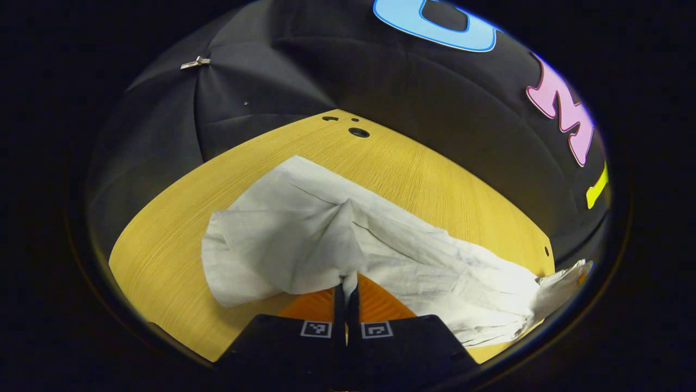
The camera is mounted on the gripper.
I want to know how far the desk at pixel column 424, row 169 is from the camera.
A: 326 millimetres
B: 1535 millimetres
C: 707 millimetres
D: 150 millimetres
A: 326 millimetres
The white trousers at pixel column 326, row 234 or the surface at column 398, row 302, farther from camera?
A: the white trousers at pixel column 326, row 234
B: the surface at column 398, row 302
A: the white trousers at pixel column 326, row 234
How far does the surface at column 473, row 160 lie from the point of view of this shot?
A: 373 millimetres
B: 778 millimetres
A: 373 millimetres
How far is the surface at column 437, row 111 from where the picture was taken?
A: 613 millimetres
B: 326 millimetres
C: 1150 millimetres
B: 326 millimetres
